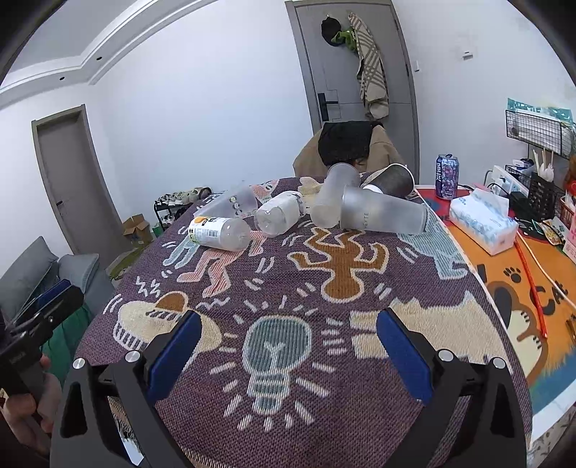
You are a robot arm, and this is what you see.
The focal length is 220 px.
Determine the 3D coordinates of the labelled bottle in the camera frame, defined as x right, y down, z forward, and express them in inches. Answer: -4.8, -1.0, 15.2
